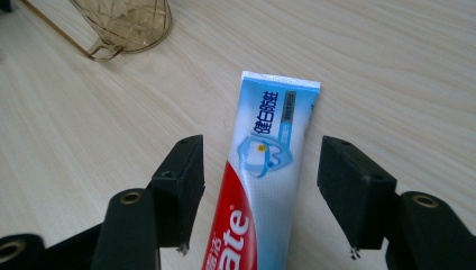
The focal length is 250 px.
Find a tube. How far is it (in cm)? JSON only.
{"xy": [250, 233], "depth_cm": 12.0}
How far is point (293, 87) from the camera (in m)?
0.18
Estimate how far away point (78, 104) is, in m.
0.21
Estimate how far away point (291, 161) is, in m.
0.14
